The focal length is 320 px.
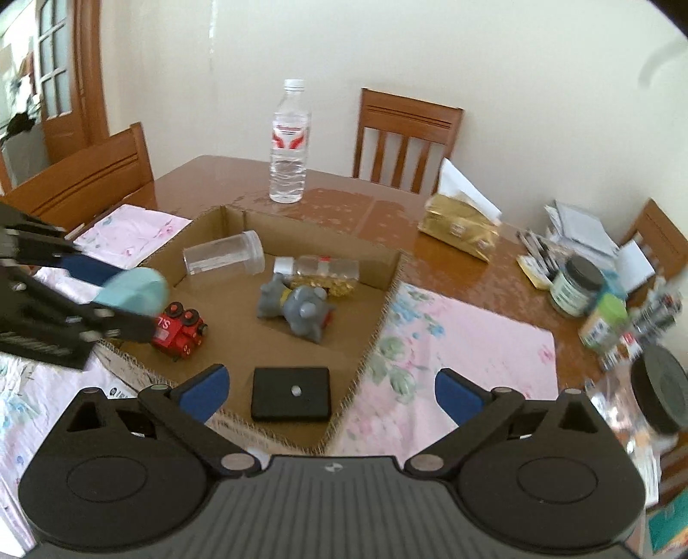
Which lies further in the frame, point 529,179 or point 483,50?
point 529,179

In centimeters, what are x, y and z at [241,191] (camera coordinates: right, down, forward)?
(-17.9, -20.2, 57.7)

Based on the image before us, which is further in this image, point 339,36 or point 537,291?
point 339,36

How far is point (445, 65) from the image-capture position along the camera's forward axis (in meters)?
0.88

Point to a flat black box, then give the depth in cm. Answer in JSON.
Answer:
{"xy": [291, 394], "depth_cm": 26.0}

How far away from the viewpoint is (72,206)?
473 millimetres

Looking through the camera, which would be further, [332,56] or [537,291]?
[332,56]

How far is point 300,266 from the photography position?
33.8 centimetres

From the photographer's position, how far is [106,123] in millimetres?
1390

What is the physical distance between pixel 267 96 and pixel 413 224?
1045 mm

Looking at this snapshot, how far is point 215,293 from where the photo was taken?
1.158ft

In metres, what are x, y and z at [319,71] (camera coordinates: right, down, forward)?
(-0.059, -0.882, 1.032)

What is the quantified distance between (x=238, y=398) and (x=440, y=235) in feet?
1.29

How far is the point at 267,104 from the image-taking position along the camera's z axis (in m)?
1.18

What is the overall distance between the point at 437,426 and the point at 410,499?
25.5 centimetres

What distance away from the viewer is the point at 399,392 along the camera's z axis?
297mm

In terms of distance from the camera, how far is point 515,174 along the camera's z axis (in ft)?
3.45

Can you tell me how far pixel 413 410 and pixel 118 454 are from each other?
27.3 centimetres

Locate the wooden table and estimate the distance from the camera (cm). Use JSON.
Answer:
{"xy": [344, 207], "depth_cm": 55.6}
